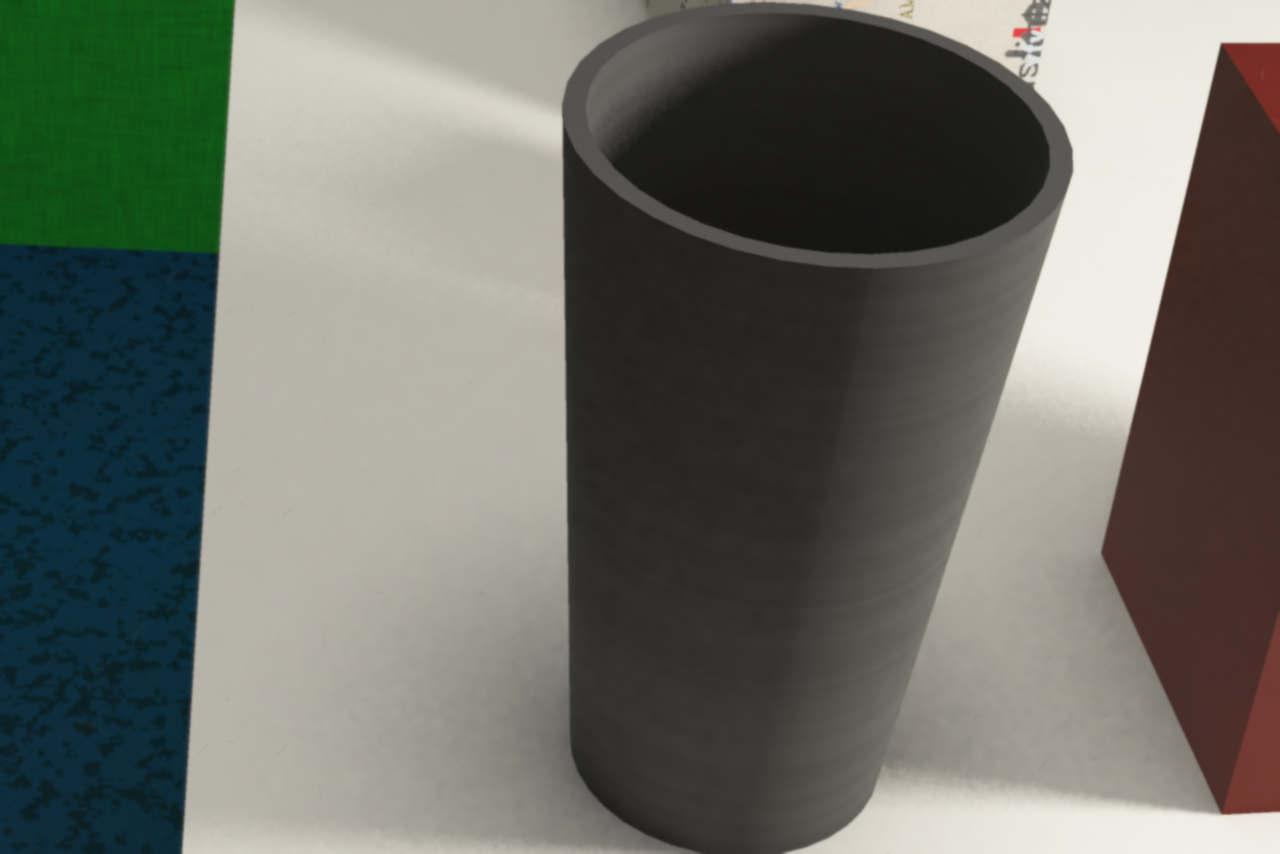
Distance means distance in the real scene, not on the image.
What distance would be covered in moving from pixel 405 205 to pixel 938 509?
18.9 cm

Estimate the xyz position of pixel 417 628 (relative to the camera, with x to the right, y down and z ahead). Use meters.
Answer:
(-0.034, 0.031, 0.468)

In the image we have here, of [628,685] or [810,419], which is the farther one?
[628,685]

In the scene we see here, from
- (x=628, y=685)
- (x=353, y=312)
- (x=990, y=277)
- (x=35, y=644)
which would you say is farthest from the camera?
(x=35, y=644)

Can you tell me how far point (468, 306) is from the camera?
0.54m

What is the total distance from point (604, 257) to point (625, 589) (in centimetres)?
5.2

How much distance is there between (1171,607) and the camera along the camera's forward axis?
46.9 centimetres

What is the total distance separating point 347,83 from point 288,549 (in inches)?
5.73

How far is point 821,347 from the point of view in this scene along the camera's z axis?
0.37 metres

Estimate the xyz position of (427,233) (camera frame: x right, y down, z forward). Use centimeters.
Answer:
(-3.8, -3.5, 55.8)

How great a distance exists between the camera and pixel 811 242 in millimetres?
432

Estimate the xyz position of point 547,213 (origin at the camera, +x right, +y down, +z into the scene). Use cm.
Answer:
(-1.7, -3.9, 56.7)

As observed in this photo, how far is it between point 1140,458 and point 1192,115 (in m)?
0.16

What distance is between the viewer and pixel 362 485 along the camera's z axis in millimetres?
496

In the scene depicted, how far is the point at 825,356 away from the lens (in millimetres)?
374

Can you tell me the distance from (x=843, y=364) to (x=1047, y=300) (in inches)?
7.54

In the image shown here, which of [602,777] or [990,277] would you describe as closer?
[990,277]

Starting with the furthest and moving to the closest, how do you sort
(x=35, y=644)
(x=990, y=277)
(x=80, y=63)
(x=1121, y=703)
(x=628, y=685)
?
(x=80, y=63), (x=35, y=644), (x=1121, y=703), (x=628, y=685), (x=990, y=277)

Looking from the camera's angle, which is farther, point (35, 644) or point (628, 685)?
point (35, 644)

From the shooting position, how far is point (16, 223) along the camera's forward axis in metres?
1.27

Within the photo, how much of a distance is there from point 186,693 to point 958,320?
0.72 meters

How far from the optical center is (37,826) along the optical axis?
39.42 inches

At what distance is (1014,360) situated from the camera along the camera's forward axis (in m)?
0.54
